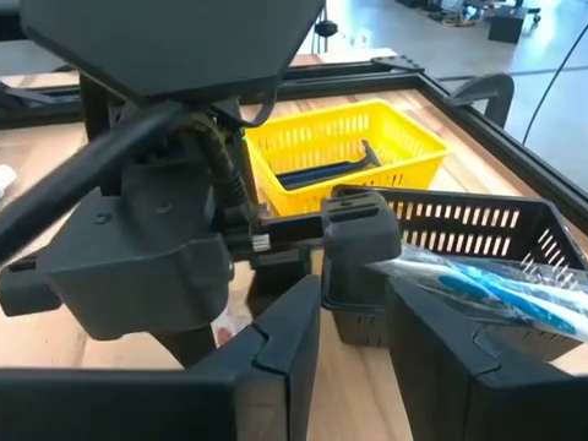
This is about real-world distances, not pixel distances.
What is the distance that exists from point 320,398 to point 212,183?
5.78 inches

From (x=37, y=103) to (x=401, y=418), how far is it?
50.2cm

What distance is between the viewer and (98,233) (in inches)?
4.85

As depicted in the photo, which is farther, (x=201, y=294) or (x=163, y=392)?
(x=201, y=294)

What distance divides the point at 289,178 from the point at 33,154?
27.5cm

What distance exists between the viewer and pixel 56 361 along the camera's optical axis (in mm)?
246

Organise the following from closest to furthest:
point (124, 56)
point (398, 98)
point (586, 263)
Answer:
point (124, 56), point (586, 263), point (398, 98)

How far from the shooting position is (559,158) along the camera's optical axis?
205.6 cm

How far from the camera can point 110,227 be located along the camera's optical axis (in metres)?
0.12

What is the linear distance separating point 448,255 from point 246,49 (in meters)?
0.25

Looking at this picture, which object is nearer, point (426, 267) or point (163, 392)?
point (163, 392)

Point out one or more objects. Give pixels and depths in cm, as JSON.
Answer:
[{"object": "wrapped blue toothbrush", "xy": [522, 294], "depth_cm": 19.6}]

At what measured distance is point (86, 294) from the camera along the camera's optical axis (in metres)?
0.12

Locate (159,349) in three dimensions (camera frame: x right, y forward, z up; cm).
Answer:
(-8.2, 25.0, -8.0)

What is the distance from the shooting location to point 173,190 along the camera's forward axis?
13.8 centimetres

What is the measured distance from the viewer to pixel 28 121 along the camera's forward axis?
478 mm

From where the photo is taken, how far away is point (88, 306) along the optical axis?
0.400ft

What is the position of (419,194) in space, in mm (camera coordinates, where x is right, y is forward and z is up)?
(90, 278, 19)
